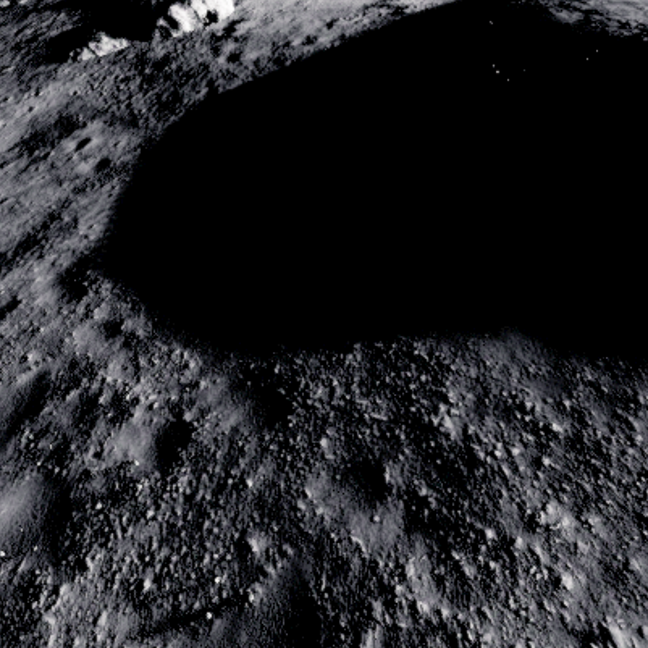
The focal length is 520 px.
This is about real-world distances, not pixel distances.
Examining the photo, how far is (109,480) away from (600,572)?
4033 mm

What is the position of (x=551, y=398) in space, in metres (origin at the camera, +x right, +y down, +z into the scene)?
(1.98, 0.65, 4.63)

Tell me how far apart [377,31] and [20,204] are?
12.2 metres

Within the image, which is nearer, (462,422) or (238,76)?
(462,422)

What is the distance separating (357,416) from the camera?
4822 millimetres

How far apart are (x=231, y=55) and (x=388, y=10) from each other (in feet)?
20.9

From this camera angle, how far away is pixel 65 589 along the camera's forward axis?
13.0ft

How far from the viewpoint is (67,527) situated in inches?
172

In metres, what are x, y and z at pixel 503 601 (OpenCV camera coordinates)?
(1.18, 1.85, 3.50)

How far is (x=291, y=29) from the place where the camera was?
61.6 ft

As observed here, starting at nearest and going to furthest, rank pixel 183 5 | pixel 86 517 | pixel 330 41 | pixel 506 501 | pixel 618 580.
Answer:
1. pixel 618 580
2. pixel 506 501
3. pixel 86 517
4. pixel 330 41
5. pixel 183 5

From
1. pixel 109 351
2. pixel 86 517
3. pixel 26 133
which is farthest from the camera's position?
pixel 26 133

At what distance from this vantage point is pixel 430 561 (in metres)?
3.74

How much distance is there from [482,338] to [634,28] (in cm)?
763

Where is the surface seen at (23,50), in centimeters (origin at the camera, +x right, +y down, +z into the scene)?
(-1269, -1148, 2114)

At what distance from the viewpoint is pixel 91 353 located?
6270mm

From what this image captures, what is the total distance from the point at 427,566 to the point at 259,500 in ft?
4.74

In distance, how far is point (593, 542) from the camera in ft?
12.2

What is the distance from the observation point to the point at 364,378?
5.18 meters

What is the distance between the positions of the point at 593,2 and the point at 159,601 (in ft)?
45.8

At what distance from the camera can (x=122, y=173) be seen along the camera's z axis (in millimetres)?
11295

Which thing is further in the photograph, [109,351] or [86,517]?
[109,351]

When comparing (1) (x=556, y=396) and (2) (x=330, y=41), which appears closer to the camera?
(1) (x=556, y=396)
